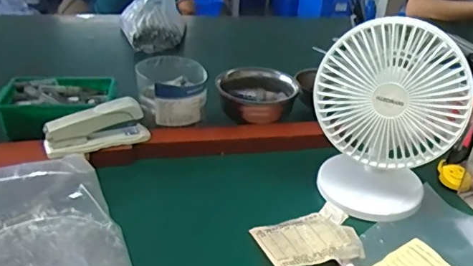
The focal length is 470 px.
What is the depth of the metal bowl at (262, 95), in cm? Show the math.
Endpoints: (217, 90), (299, 90)
Physical size ≈ 13.0 cm
Size in pixels = 299 - 217 = 82 px
Distance = focal length * physical size / size in pixels = 470 * 13.0 / 82 = 74.5 cm
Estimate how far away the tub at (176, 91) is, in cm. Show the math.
Endpoints: (137, 89), (207, 89)
Physical size ≈ 10.6 cm
Size in pixels = 207 - 137 = 70 px
Distance = focal length * physical size / size in pixels = 470 * 10.6 / 70 = 71.2 cm
